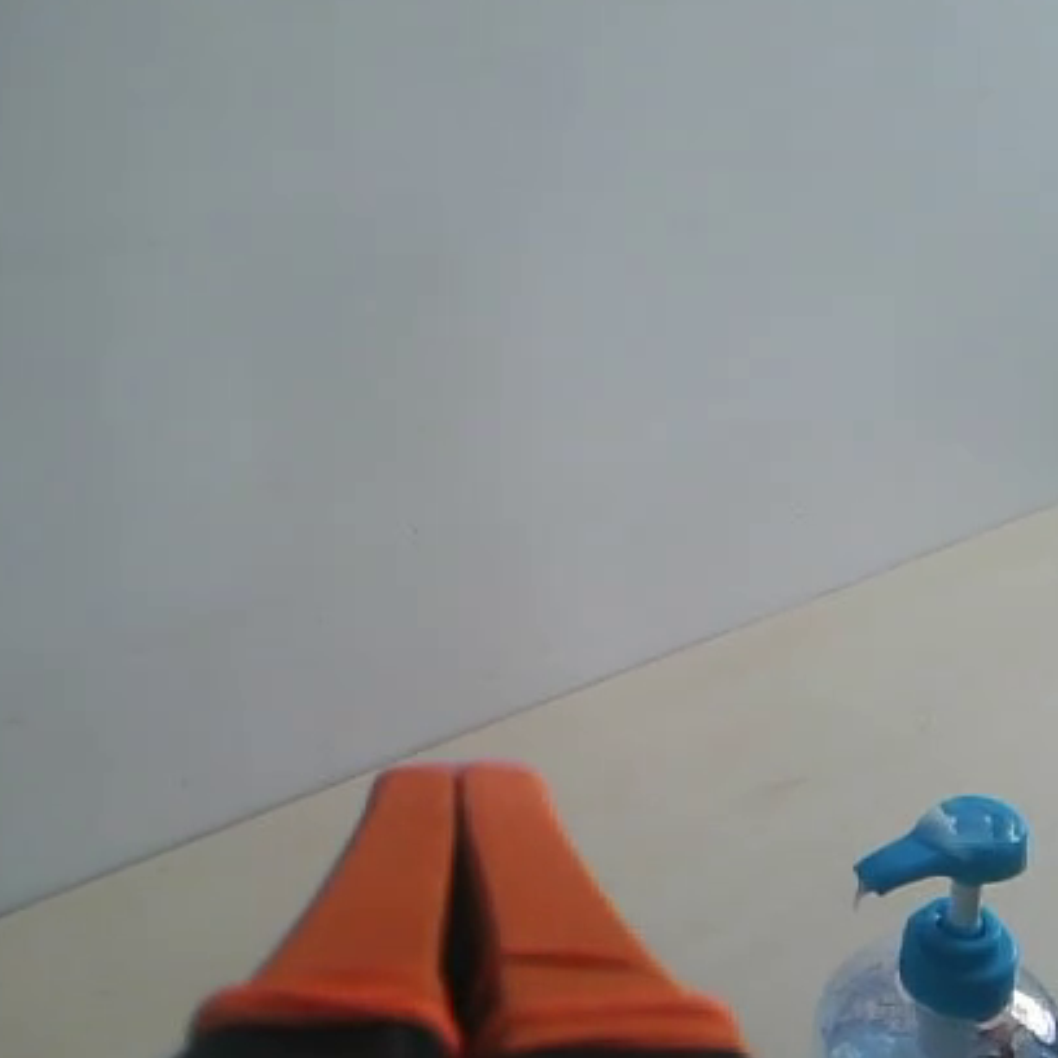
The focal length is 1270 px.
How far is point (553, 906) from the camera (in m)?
0.09
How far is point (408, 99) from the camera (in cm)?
61.4
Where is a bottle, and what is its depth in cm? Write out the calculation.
Pixel: (950, 1028)
Edge pixels: (820, 1000), (1054, 1000)
Size in pixels = 1054 - 820 = 234 px
Real size ~ 8.2 cm
Depth = focal length * real size / size in pixels = 1270 * 8.2 / 234 = 44.5 cm
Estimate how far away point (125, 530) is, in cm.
64.4
